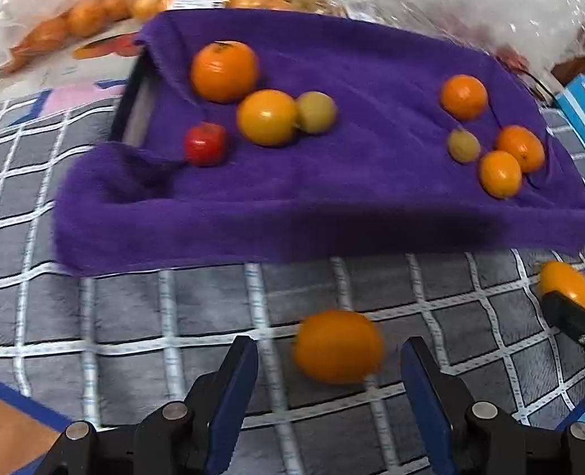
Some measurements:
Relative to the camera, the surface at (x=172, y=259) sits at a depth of 15.0 cm.
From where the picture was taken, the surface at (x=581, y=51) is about 31.8 cm away.
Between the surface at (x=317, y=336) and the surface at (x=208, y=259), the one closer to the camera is the surface at (x=317, y=336).
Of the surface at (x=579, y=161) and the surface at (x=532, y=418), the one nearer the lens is the surface at (x=532, y=418).
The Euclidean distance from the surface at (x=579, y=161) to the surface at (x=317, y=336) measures 34.6 cm.
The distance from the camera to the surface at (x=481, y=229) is 17.0 cm.
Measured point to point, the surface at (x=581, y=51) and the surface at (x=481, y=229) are 44.8 cm apart.
